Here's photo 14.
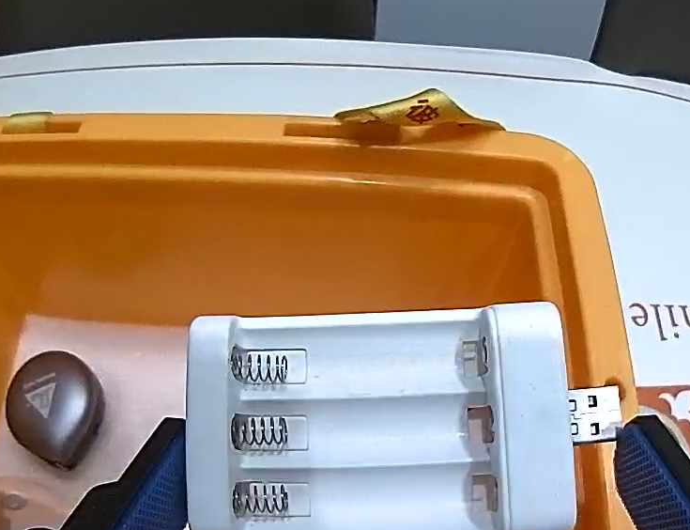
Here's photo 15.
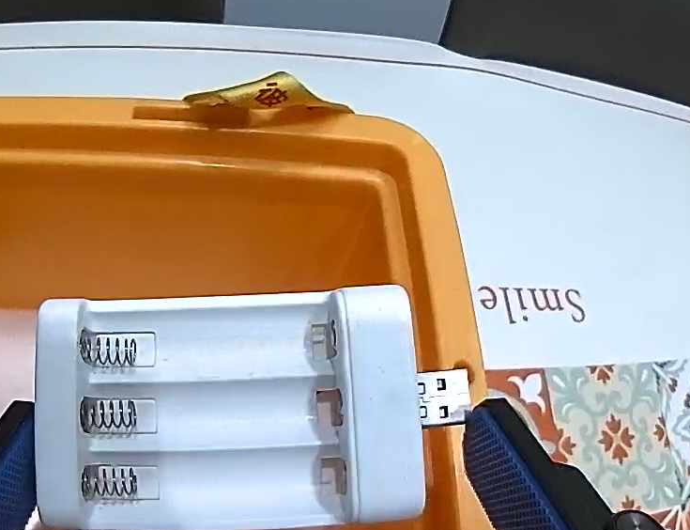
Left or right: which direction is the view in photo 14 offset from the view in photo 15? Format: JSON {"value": "left"}
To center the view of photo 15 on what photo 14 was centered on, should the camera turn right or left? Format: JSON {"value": "left"}
